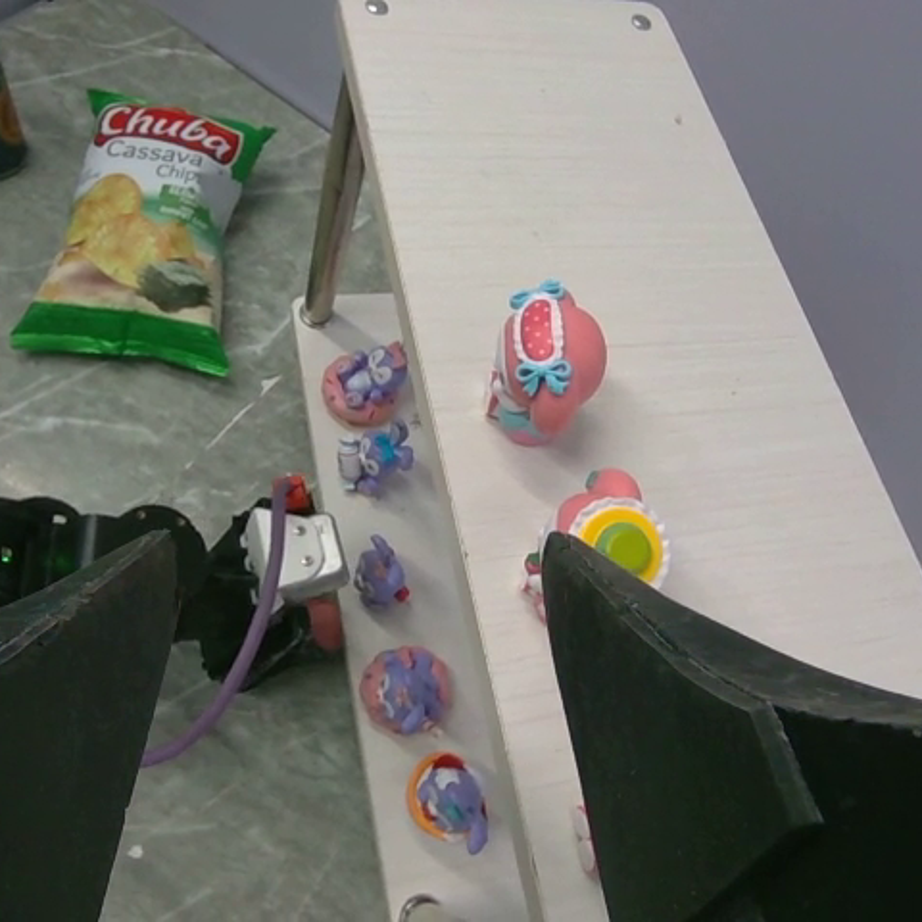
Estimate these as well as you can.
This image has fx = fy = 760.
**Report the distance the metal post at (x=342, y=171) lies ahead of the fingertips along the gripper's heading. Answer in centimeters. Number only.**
37.7

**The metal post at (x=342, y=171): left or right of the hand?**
left

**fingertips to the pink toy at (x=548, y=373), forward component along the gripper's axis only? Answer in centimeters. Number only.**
10.6

